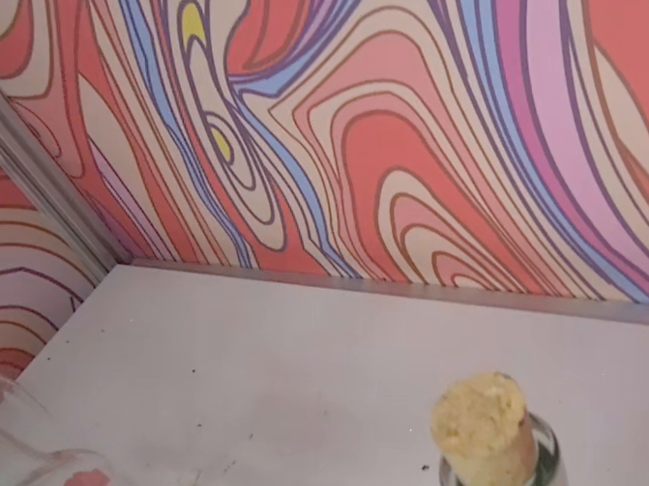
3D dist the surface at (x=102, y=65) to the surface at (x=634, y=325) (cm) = 52.7
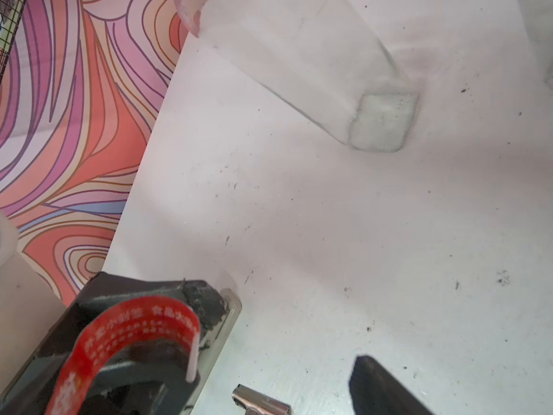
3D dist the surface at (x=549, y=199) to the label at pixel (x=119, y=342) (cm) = 24.5
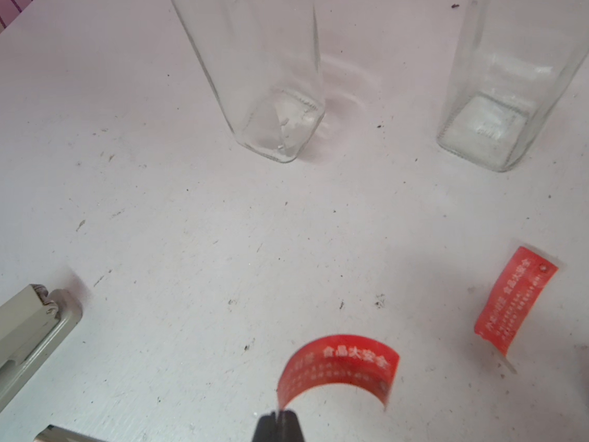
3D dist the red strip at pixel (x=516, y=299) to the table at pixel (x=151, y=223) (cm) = 26.0
